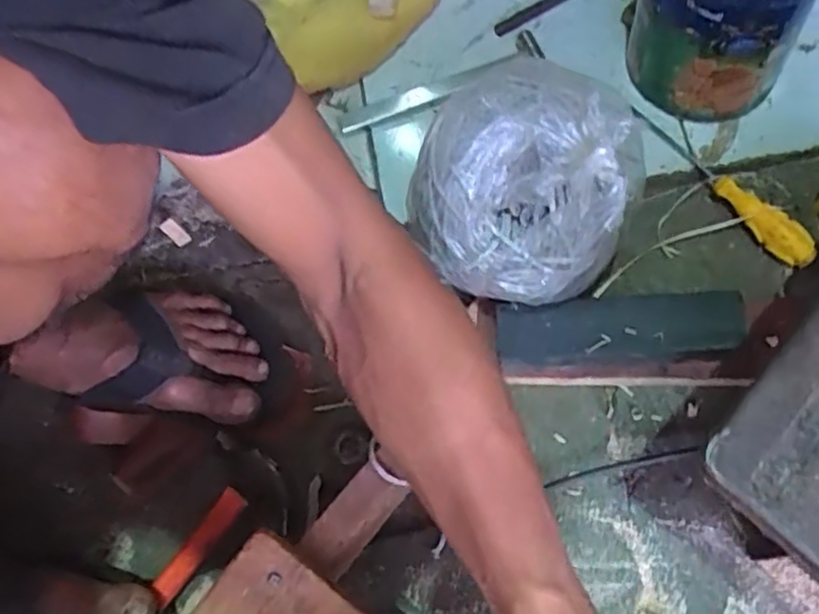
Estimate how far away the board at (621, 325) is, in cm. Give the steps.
Opposite edges: (497, 336), (746, 322)
Real span ≈ 20.0 cm
Span in the image = √((746 − 497)² + (336 − 322)²) = 249 px
Focal length ≈ 680 px
Depth = focal length × real span ÷ span in the image = 680 × 20.0 ÷ 249 = 54.6 cm
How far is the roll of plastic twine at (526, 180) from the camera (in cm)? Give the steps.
Opposite edges: (524, 56), (524, 305)
Real span ≈ 18.4 cm
Span in the image = 305 − 56 = 249 px
Depth = focal length × real span ÷ span in the image = 680 × 18.4 ÷ 249 = 50.2 cm
